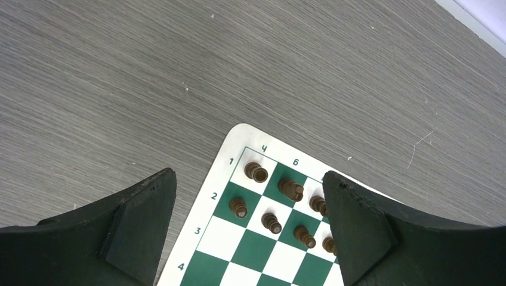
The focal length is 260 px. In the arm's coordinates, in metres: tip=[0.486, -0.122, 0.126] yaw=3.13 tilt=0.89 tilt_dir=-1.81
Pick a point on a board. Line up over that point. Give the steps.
Board: pixel (227, 253)
Going straight down, the gripper lands at: (221, 161)
Offset right in the image: about 0.007 m
Offset up in the image: about -0.093 m
Image right, in the arm's axes = (cos(yaw), sin(yaw)) = (cos(3.13), sin(3.13)) = (-1.000, 0.012)
Image up, in the arm's axes = (-sin(yaw), cos(yaw)) = (-0.012, -1.000)
Move = offset right * image right + offset up * image up = 0.007 * (-1.000, 0.012) + (-0.093) * (-0.012, -1.000) = (-0.006, 0.093) m
New position = tip + move = (0.486, -0.122) + (-0.006, 0.093) = (0.480, -0.029) m
Length of the move = sqrt((-0.006)^2 + 0.093^2) = 0.093 m
Already lined up (within 0.02 m)? 0.093 >= 0.02, so no
